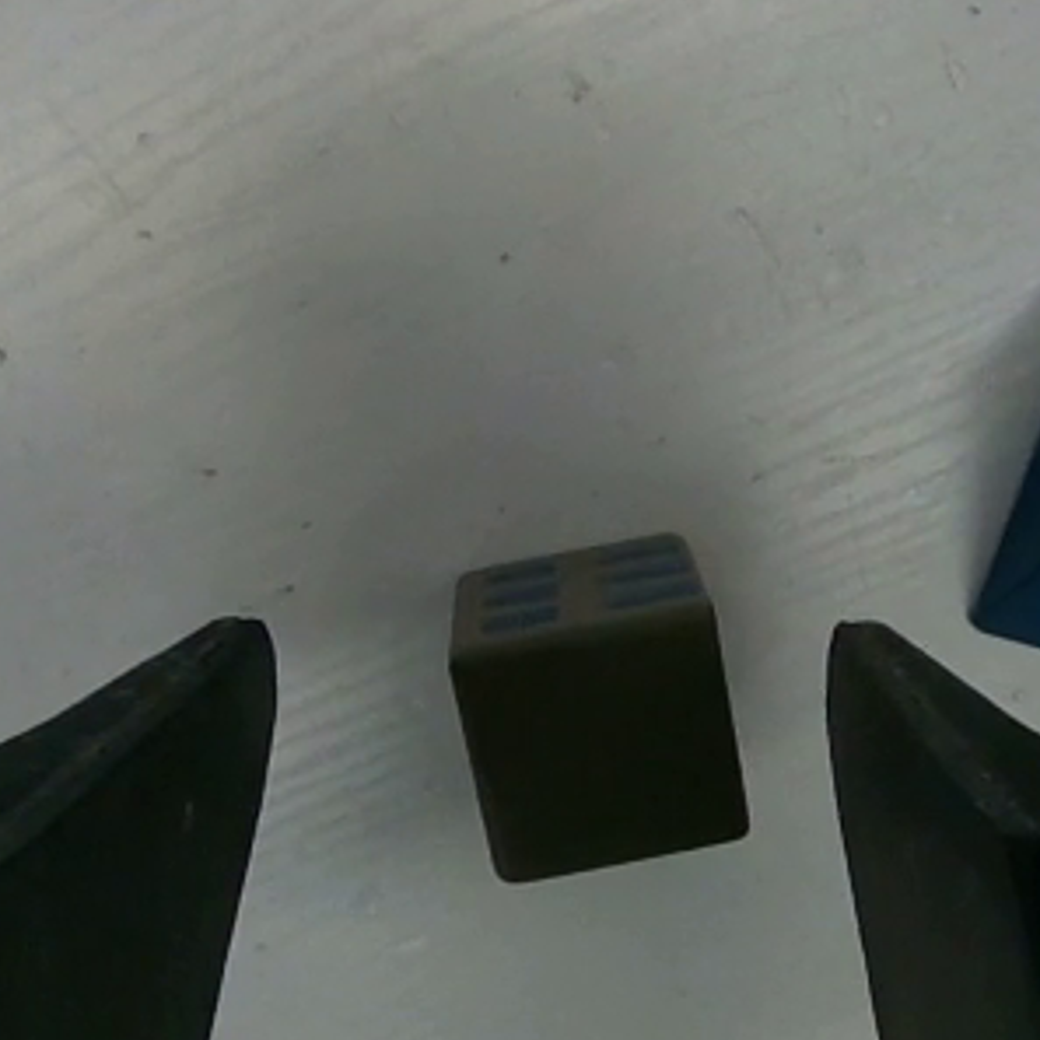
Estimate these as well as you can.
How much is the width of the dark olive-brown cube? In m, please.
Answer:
0.029
